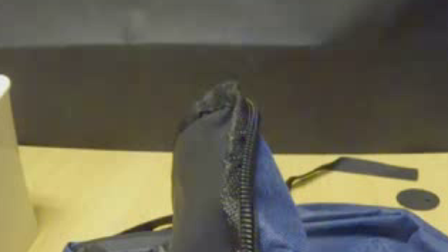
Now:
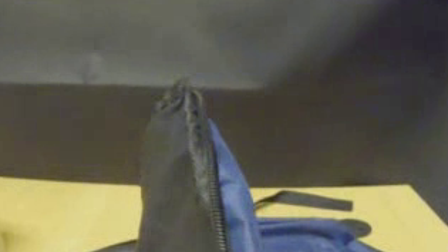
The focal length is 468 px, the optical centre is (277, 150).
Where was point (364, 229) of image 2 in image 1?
[431, 201]
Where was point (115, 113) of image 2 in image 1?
[161, 75]
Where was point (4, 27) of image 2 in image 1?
out of view
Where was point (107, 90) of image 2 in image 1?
[151, 50]
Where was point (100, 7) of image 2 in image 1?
out of view
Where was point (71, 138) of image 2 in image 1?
[114, 104]
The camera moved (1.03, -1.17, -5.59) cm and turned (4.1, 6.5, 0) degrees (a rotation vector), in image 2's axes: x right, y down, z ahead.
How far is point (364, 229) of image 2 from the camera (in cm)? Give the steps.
Same point in image 1: (431, 201)
Lens distortion: too large to triangulate
Depth by eye ≈ 63.2 cm
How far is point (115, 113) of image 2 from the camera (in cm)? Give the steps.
Same point in image 1: (161, 75)
Lens distortion: too large to triangulate
Depth by eye ≈ 67.2 cm
